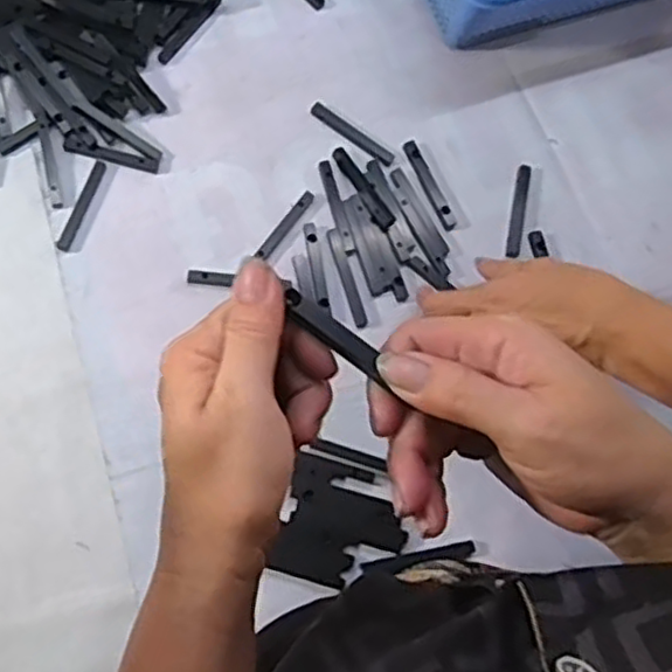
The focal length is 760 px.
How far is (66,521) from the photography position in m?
0.495

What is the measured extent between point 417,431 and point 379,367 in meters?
0.028

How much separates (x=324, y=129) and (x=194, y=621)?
0.425 m

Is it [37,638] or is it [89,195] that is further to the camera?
[89,195]

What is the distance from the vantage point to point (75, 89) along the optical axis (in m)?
0.555

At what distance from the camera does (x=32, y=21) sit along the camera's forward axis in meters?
0.571

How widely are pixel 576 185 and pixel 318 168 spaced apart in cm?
20.4

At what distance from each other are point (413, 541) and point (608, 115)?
38.1cm

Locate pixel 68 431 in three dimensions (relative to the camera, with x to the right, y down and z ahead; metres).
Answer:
(-0.189, 0.067, 0.510)

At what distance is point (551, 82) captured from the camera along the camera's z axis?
0.649 metres

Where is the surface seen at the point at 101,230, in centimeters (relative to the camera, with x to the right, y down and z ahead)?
(-17.9, -8.0, 54.8)

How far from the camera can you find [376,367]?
0.962 feet

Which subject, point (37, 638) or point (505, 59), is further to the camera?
point (505, 59)

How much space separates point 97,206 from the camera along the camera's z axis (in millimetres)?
554

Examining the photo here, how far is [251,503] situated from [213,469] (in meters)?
0.018

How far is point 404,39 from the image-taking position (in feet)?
2.089

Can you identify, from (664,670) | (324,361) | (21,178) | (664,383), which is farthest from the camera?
(21,178)

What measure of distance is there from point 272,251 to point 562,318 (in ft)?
0.677

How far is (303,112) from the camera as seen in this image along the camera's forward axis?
0.602m

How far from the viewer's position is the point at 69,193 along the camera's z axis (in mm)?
552

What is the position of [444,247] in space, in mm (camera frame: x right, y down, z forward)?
(78, -68, 590)

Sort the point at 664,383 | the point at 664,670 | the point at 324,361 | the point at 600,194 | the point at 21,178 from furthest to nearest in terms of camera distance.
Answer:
the point at 600,194
the point at 21,178
the point at 664,383
the point at 324,361
the point at 664,670

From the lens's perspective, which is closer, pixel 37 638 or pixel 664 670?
pixel 664 670
